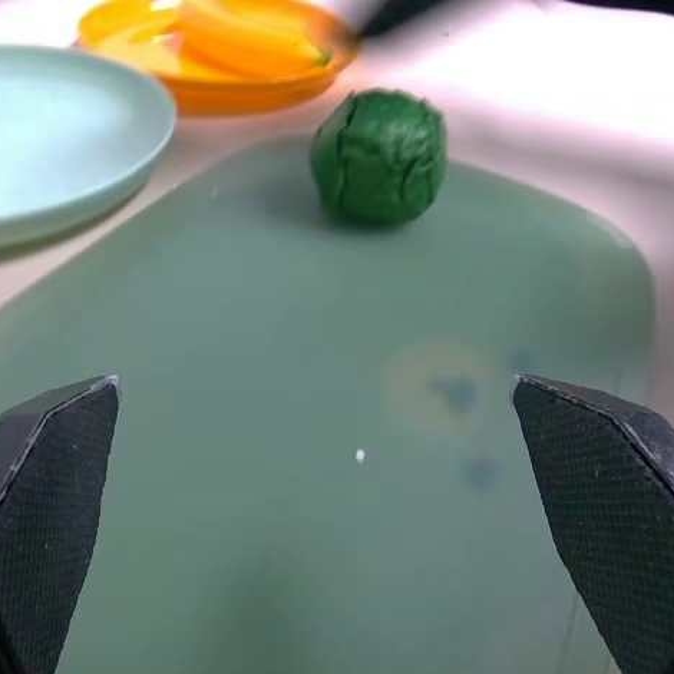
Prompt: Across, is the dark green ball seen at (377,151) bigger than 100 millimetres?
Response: No.

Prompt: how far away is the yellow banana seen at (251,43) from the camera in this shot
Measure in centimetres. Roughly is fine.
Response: 39 centimetres.

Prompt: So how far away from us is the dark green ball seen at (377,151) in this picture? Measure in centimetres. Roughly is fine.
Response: 23 centimetres.

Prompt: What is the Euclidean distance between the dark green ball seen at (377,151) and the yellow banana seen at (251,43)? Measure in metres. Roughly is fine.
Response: 0.22 metres.

